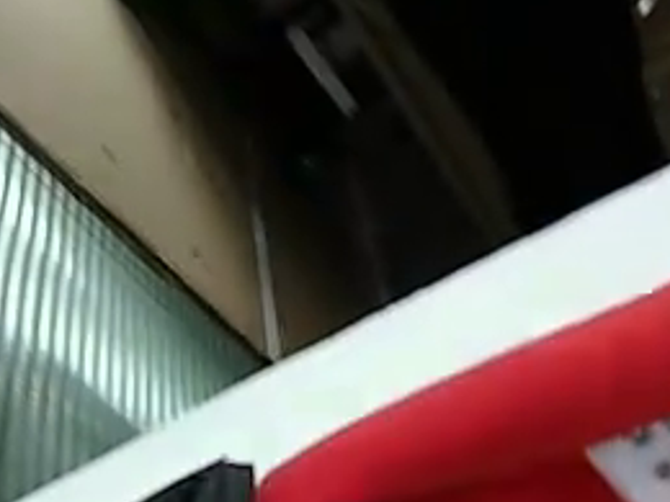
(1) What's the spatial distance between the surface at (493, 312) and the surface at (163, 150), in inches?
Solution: 48.8 in.
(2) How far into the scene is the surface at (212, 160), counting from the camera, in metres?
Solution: 1.925 m.
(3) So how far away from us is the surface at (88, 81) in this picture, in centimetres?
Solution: 168.5 cm.
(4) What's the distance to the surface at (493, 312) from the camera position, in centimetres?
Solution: 60.3 cm.
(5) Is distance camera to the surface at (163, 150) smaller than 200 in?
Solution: Yes.
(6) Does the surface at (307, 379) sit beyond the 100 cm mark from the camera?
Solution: No.
